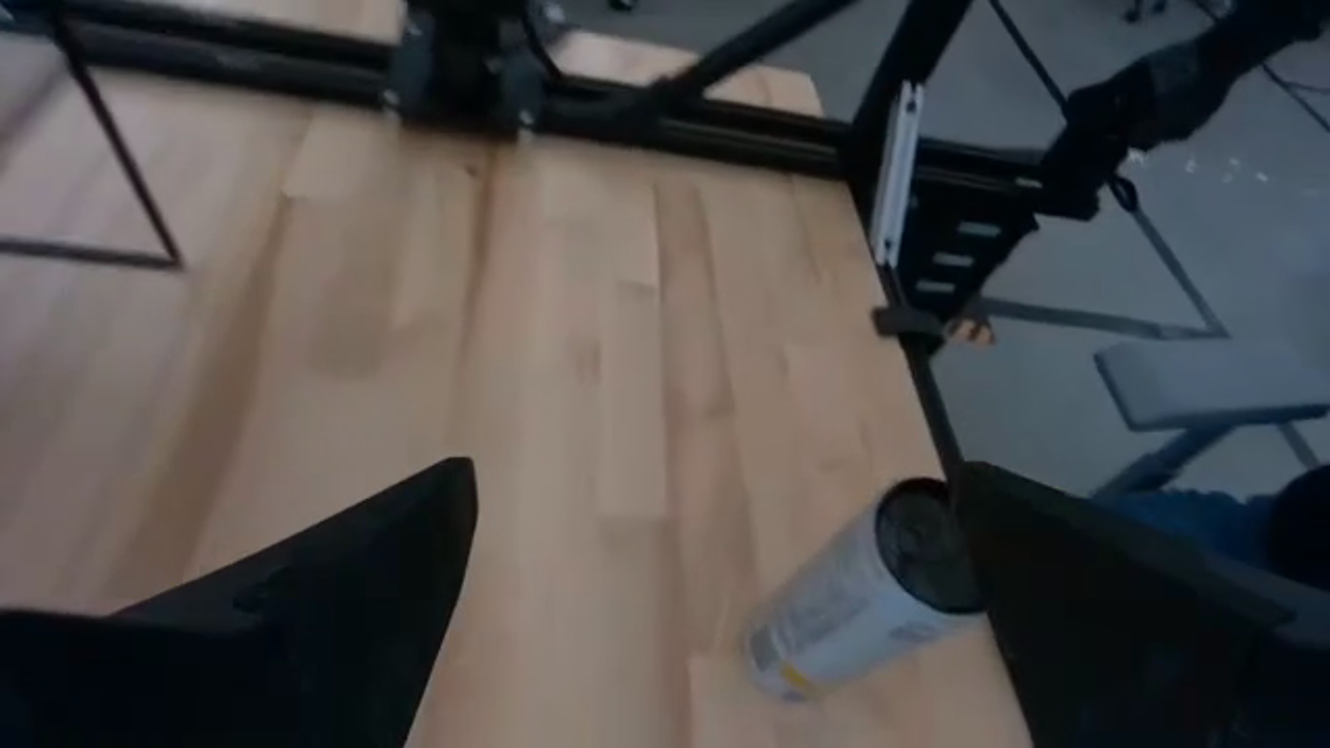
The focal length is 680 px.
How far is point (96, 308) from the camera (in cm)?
40.0
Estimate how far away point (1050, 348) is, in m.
1.86
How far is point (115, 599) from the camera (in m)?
0.32
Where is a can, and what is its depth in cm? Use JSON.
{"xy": [880, 595], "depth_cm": 24.9}
